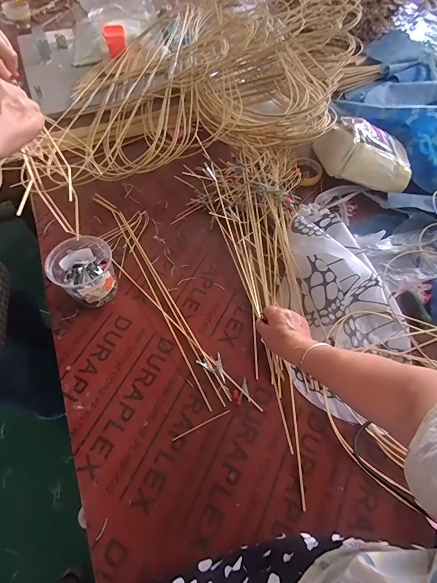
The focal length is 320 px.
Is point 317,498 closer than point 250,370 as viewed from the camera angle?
Yes

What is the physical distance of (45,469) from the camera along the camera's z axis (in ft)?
3.709

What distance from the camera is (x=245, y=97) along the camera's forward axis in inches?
41.96

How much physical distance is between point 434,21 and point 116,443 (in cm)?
174.4

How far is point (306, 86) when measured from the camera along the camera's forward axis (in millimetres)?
813

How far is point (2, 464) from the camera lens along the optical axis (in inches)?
44.31

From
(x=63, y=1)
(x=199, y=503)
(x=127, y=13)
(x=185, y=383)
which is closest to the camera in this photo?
(x=199, y=503)

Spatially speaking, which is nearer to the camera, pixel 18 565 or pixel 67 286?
pixel 67 286

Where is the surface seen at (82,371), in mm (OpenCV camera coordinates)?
(-253, 148, 586)

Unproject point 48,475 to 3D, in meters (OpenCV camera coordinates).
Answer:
(-0.603, 0.650, 1.116)

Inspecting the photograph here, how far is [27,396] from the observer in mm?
910

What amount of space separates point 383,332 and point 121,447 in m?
0.527

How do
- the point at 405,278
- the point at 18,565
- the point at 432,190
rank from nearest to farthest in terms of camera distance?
the point at 405,278
the point at 432,190
the point at 18,565

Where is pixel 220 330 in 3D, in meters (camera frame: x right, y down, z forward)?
(0.003, 0.079, 0.633)

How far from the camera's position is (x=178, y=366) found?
59.5 cm

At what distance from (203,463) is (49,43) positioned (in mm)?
1472

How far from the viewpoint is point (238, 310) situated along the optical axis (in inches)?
26.00

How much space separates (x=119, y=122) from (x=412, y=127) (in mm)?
822

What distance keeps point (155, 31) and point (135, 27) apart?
8.5 cm

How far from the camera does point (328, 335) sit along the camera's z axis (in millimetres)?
600

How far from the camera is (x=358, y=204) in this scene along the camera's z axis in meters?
0.806

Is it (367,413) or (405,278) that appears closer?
(367,413)

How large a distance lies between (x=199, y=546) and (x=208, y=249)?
54.9 centimetres
